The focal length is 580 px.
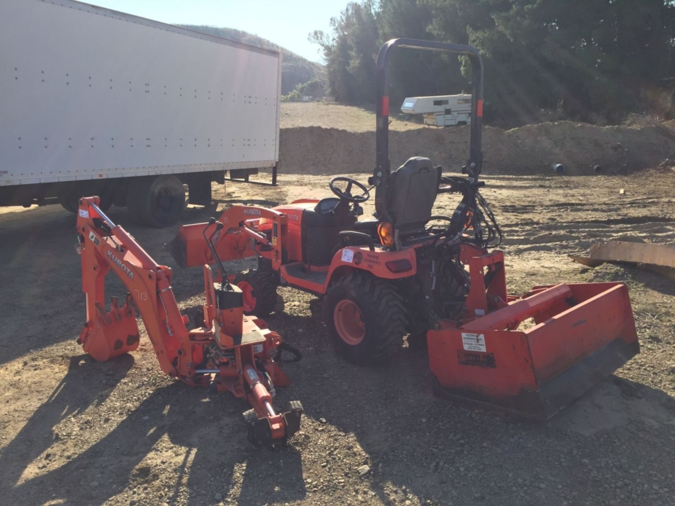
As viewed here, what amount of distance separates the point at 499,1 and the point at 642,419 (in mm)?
32298

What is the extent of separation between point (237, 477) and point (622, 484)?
226 cm

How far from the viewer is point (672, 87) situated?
26109 mm

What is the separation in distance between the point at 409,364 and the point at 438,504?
5.84 feet

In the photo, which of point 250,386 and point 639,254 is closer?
point 250,386

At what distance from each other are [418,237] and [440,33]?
3527cm

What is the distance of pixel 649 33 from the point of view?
25812 millimetres

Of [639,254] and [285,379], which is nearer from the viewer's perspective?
[285,379]

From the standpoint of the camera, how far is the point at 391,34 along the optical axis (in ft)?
144

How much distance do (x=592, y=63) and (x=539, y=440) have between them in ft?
89.0

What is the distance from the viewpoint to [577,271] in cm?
762

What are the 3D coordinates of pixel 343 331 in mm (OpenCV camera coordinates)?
(53, 675, 5035)

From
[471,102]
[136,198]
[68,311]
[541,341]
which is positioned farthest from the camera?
[136,198]

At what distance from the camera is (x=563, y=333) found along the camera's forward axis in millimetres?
4078

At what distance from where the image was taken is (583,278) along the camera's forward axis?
725cm

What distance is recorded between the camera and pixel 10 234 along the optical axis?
412 inches

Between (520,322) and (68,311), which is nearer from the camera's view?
(520,322)

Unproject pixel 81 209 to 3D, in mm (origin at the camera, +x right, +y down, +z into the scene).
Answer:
(-2152, -361, 4895)

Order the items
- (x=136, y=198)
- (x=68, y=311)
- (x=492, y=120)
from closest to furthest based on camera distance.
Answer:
(x=68, y=311) → (x=136, y=198) → (x=492, y=120)

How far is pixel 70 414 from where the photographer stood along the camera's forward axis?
4246 mm

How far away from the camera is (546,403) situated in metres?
3.76

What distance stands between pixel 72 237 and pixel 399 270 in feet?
25.5

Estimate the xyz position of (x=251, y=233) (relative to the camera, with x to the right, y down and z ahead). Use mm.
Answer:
(-830, -189, 5656)
